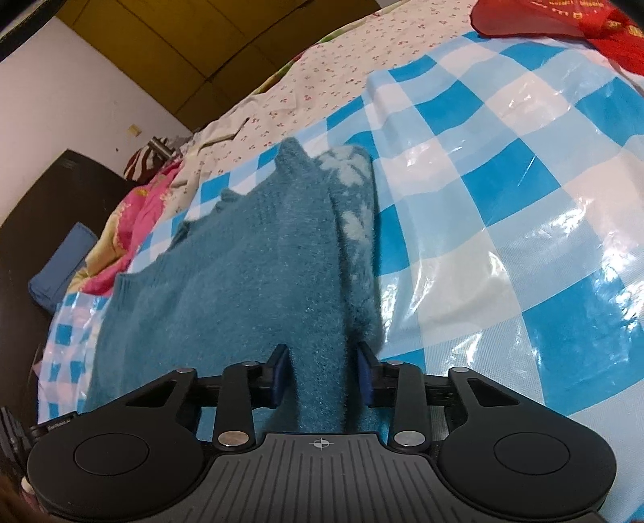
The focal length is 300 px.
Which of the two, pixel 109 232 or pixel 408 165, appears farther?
pixel 109 232

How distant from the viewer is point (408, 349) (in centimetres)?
15.5

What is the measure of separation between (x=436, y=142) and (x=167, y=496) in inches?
10.33

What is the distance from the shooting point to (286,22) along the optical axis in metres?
1.399

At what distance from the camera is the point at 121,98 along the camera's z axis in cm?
147.9

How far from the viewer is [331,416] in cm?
11.9

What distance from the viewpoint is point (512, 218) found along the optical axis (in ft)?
0.481

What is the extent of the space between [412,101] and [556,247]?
8.37 inches

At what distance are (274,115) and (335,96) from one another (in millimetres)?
117

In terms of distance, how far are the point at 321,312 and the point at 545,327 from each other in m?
0.108

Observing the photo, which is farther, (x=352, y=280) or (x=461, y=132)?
(x=461, y=132)

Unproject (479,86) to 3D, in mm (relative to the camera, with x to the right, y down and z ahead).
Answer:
(139, -168, 198)

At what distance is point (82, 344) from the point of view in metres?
0.566

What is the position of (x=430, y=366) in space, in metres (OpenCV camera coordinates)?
(0.055, 0.046, 0.142)

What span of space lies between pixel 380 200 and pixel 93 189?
1466 millimetres

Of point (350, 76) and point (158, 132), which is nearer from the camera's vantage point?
point (350, 76)

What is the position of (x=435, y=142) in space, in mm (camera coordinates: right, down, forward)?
(93, -111, 218)

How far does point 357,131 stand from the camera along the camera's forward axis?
294 mm

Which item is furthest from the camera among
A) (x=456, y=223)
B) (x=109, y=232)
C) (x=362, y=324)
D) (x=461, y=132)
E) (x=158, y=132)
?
(x=158, y=132)

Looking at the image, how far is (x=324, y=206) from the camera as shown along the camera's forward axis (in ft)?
0.564

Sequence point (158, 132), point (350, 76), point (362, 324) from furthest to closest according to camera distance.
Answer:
point (158, 132) > point (350, 76) > point (362, 324)

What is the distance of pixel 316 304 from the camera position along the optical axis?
0.140m

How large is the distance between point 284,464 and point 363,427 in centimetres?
8.2
